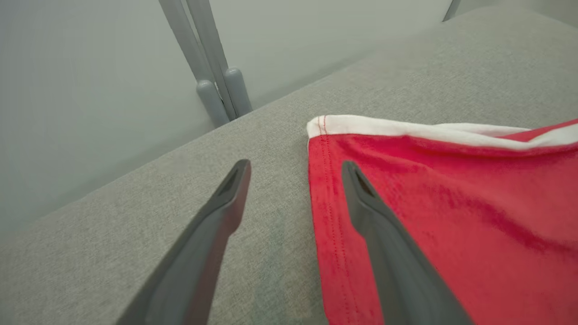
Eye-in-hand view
What is the Euclidean distance between pixel [292, 69] and pixel [353, 17] in inches?
8.2 in.
From where this photo was taken, how far away is pixel [208, 103] in inches?
20.1 in.
Distance to pixel [42, 209] exceeds distance to pixel [228, 197] by how much in inches?
14.5 in.
Say the depth of pixel [292, 69]. Give it in inches.
22.9 in.
Compare the depth of pixel [353, 17] and pixel [458, 217]; which is closer to the camera?
Pixel [458, 217].
